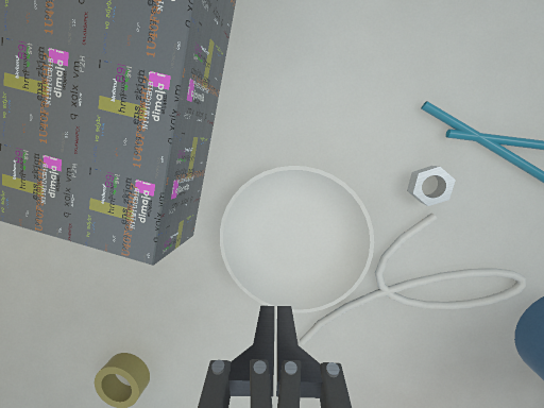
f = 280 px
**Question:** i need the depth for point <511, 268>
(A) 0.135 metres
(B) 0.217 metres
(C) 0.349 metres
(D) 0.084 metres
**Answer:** (B)

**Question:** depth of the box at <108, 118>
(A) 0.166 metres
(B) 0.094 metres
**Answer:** (A)

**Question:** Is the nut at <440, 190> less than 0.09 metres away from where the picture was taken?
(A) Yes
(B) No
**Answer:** (B)

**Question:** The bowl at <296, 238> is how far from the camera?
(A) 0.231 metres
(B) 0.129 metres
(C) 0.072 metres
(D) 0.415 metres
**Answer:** (A)

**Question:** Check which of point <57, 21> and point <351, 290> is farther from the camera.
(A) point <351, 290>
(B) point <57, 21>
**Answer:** (A)

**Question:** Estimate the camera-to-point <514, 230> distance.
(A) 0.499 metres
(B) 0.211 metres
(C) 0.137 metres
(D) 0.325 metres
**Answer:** (B)

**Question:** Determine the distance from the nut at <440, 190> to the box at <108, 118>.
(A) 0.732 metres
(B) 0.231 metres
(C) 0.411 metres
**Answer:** (B)

